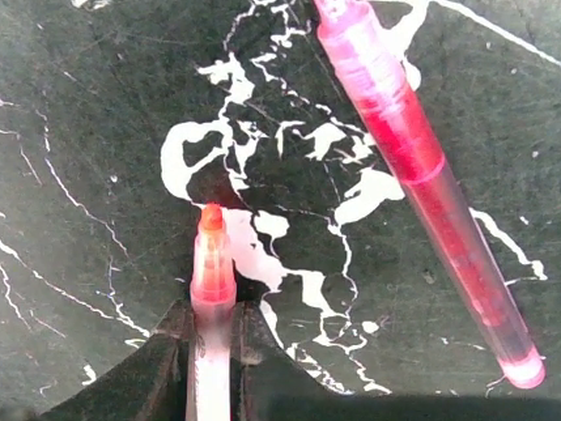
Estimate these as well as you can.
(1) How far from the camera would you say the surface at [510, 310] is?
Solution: ~13.1 cm
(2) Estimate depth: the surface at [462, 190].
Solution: ~11.9 cm
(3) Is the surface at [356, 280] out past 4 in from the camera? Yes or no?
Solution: yes
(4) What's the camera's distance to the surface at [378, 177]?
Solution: ~11.8 cm
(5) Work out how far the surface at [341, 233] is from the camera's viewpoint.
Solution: ~12.9 cm
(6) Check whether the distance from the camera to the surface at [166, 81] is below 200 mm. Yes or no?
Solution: yes
